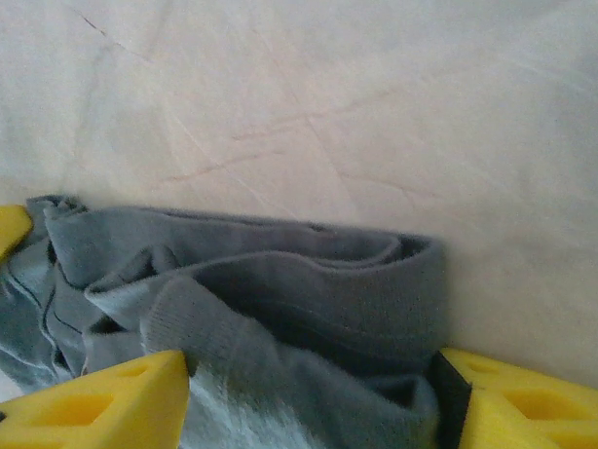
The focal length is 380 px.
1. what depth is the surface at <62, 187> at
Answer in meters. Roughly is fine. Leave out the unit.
0.21
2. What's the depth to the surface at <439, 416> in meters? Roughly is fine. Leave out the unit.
0.08
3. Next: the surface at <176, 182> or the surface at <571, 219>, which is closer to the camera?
surface at <571, 219>
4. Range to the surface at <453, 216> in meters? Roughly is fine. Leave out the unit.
0.08
